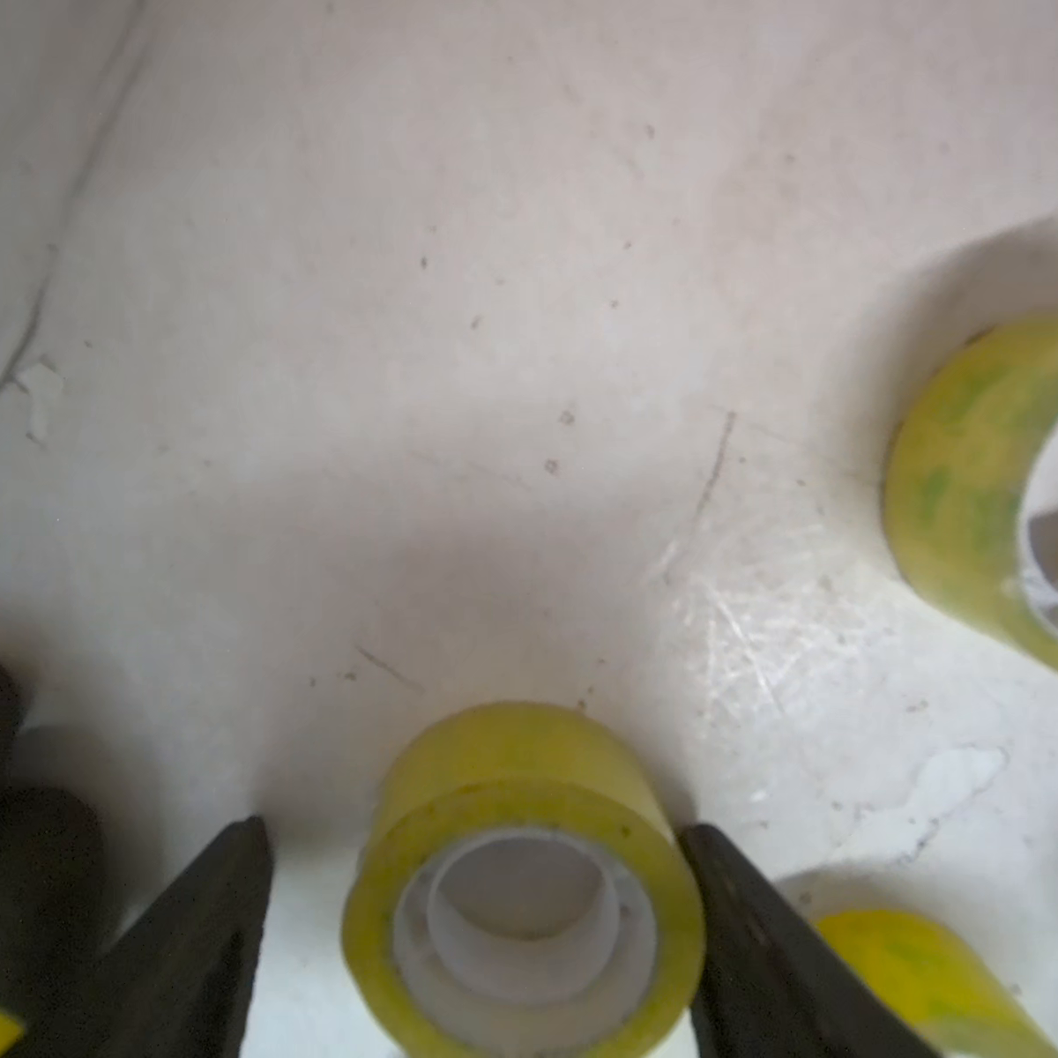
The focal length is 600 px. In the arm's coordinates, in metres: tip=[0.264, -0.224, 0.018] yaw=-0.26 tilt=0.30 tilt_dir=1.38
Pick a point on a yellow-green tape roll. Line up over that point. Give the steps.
Yellow-green tape roll: at (523, 912)
Where the gripper would land: (478, 854)
Error right in the image ≈ 0.007 m
Error up in the image ≈ -0.011 m
Image right, in the arm's axes = (cos(yaw), sin(yaw)) = (cos(-0.26), sin(-0.26)) = (0.966, -0.257)
Image up, in the arm's axes = (-sin(yaw), cos(yaw)) = (0.257, 0.966)
Move = error right × image right + error up × image up = 0.007 × (0.966, -0.257) + (-0.011) × (0.257, 0.966) = (0.004, -0.012) m
Goal = tip + move = (0.264, -0.224) + (0.004, -0.012) = (0.268, -0.236) m
Length of the move = √(0.004² + (-0.012)²) = 0.013 m
Already lined up (within 0.02 m)? 0.013 < 0.02, so yes
